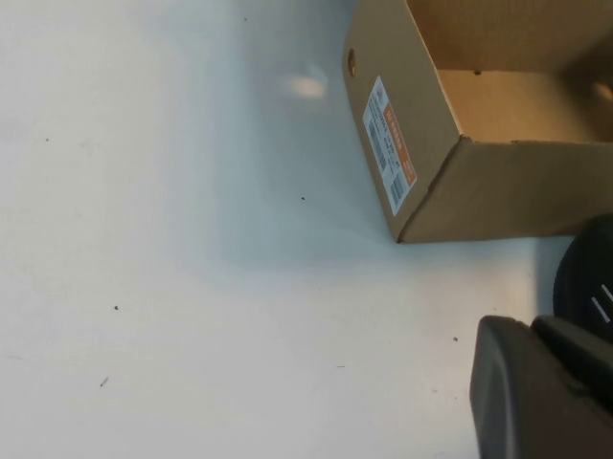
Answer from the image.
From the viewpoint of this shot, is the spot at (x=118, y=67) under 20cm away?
no

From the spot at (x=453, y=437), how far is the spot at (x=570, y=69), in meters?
Approximately 0.437m.

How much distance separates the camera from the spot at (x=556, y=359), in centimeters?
That's 9.3cm.

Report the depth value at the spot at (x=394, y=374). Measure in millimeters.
Roughly 404mm.

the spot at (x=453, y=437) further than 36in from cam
no

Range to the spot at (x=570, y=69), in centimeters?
About 62.7cm from the camera.

